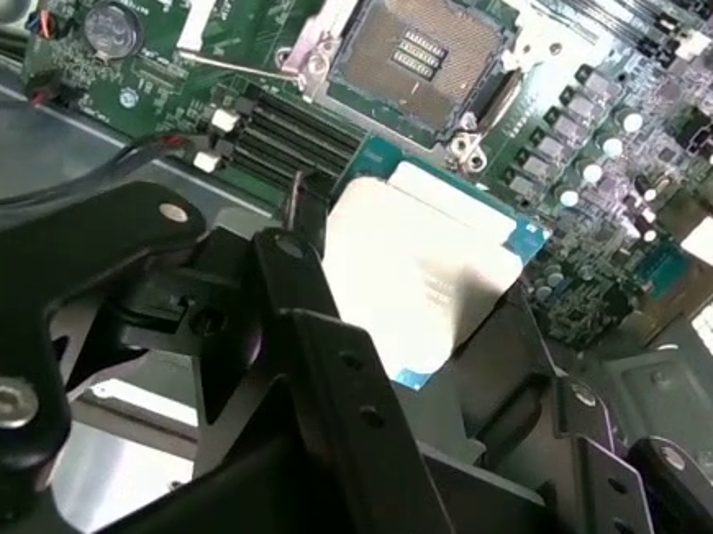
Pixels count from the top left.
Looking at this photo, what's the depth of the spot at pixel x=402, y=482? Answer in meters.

0.073 m.

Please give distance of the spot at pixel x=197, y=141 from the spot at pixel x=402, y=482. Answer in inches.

8.7 in.

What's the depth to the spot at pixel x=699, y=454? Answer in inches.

9.1 in.

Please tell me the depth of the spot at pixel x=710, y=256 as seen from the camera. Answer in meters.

0.282 m.

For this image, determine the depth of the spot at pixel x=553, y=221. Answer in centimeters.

31.0 cm.

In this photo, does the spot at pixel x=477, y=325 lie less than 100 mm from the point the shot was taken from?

Nope.

